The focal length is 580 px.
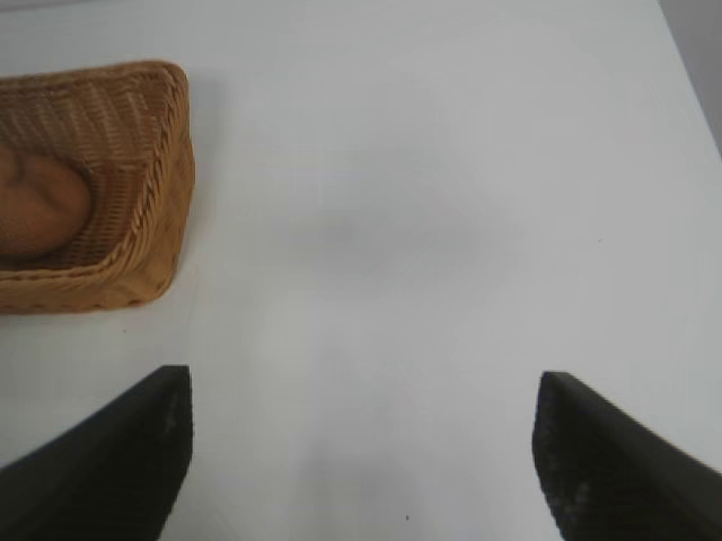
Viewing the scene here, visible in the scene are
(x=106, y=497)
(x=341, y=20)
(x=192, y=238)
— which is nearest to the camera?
(x=106, y=497)

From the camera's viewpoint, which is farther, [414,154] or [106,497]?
[414,154]

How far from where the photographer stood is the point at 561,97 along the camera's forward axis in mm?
477

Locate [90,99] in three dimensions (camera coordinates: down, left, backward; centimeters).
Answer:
(-11.9, 20.6, -44.0)

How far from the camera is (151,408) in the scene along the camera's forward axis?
0.324 feet

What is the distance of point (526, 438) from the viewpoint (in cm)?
32.5

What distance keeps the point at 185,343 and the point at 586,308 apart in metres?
0.259

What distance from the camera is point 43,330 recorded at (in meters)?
0.397

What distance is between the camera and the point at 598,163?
434 mm

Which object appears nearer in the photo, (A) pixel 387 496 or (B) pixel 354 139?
(A) pixel 387 496

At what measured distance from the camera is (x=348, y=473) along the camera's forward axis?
323 millimetres

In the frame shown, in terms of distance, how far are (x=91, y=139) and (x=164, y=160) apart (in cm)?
12.1

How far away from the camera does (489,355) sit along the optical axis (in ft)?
1.164

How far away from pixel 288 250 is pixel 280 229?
0.83 inches

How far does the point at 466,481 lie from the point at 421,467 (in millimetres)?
25

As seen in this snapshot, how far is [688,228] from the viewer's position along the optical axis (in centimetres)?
39.4

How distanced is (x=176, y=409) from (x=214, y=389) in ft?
0.861

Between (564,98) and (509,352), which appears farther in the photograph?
(564,98)

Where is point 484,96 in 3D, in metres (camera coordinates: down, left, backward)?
(-0.135, -0.100, -0.486)

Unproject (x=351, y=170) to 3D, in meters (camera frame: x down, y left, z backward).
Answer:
(-0.068, 0.010, -0.453)

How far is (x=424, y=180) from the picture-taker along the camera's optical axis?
1.442 feet

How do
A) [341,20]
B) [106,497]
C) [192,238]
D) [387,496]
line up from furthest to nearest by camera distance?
[341,20] > [192,238] > [387,496] > [106,497]

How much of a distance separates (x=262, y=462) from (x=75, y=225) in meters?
0.236
